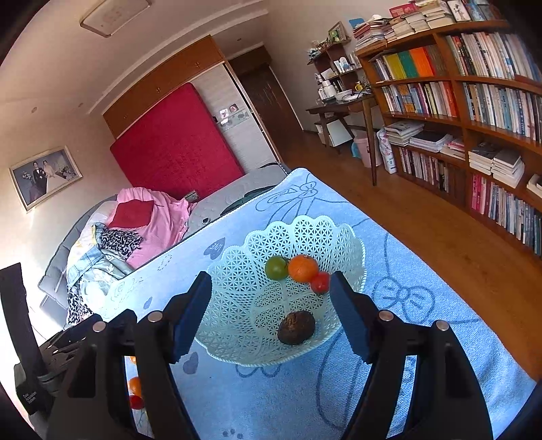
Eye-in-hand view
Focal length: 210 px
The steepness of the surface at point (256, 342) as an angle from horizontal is 36 degrees.
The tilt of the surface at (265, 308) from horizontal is 2 degrees.
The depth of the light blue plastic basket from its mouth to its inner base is 50 millimeters.
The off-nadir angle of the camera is 63 degrees.
